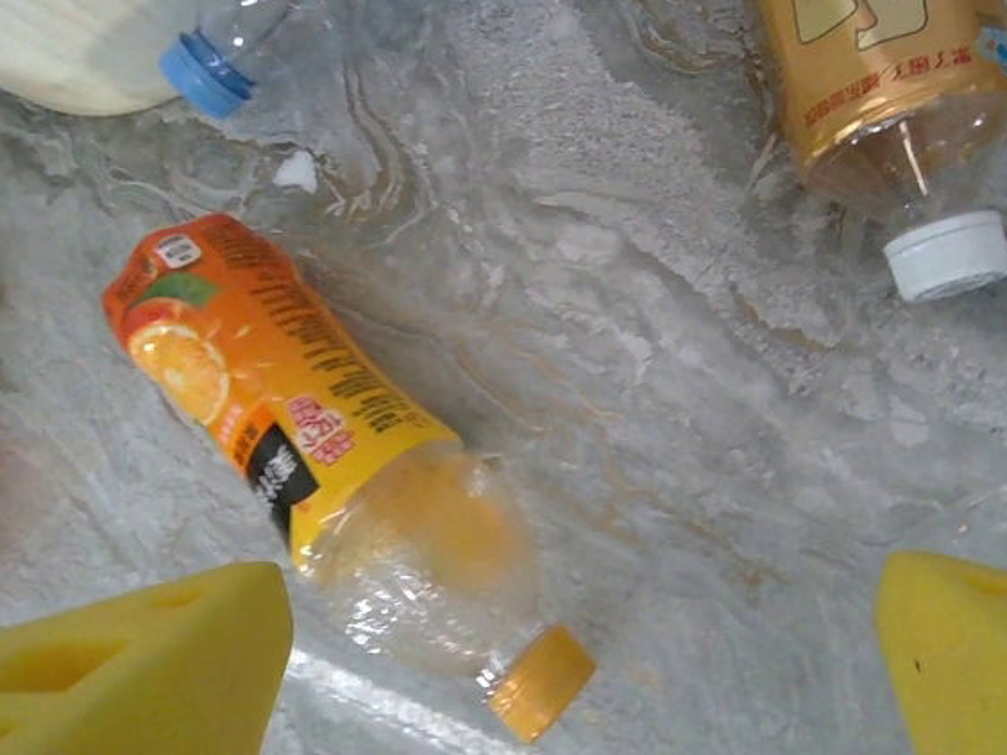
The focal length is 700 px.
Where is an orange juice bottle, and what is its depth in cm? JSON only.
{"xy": [396, 521], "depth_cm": 20.1}
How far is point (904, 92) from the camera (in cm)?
18.0
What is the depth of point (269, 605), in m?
0.089
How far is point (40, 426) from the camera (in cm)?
30.3
